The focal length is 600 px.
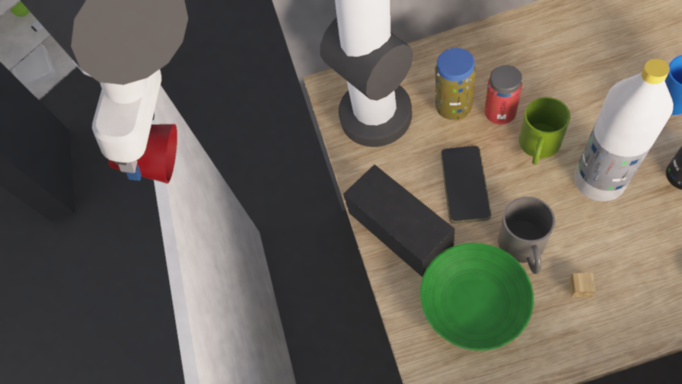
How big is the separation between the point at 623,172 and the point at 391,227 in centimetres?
37.8

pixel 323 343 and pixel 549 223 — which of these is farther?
pixel 323 343

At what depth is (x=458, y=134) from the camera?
1.140 metres

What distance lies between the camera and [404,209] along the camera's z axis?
39.19 inches

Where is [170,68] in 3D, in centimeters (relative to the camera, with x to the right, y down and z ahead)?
(-62.8, -45.4, 220.2)

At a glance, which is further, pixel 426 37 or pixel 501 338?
pixel 426 37

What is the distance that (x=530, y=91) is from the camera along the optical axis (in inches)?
45.71

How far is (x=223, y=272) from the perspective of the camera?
3.950 feet

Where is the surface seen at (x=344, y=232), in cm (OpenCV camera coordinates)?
(1.0, 12.1, 180.7)

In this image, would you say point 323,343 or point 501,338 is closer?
point 501,338

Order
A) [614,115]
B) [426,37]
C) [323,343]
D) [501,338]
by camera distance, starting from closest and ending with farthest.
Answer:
[614,115] → [501,338] → [426,37] → [323,343]

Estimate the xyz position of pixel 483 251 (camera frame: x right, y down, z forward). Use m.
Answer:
(0.238, 0.100, 0.995)

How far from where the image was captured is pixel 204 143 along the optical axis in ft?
6.655

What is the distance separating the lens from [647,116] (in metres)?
0.822

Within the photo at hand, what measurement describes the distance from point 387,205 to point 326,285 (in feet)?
2.574

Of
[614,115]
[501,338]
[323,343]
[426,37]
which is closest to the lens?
[614,115]

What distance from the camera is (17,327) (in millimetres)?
1819

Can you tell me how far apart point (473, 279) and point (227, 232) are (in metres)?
0.612

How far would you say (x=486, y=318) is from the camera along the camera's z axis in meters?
0.973

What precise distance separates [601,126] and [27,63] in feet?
7.132

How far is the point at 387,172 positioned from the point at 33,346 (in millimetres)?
1303

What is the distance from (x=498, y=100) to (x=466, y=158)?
11.8cm

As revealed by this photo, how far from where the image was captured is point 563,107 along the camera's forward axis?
41.12 inches
